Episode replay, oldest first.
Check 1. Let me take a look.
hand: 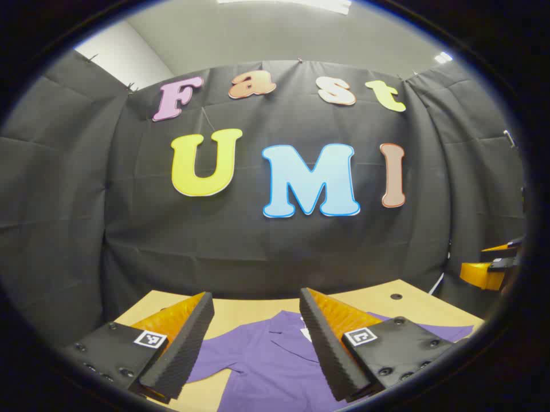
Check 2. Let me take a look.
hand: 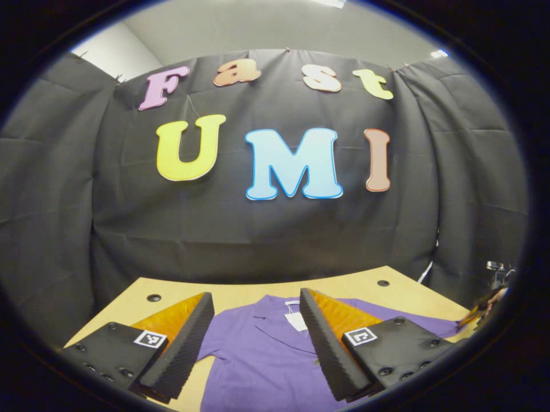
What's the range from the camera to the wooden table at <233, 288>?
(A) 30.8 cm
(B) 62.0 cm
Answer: B
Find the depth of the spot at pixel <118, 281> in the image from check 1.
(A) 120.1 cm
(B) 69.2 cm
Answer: B
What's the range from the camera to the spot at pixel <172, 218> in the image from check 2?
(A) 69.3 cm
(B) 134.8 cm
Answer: A
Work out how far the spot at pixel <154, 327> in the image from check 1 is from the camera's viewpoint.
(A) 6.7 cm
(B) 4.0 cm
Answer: A
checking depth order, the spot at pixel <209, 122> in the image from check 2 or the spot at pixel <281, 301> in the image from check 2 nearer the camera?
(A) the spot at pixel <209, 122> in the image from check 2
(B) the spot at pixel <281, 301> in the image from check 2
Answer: B
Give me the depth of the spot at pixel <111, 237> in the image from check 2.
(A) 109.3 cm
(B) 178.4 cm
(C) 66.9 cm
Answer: C
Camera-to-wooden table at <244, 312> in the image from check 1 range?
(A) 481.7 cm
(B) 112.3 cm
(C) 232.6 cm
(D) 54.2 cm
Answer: D
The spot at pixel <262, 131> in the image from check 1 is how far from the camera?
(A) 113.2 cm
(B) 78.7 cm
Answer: B
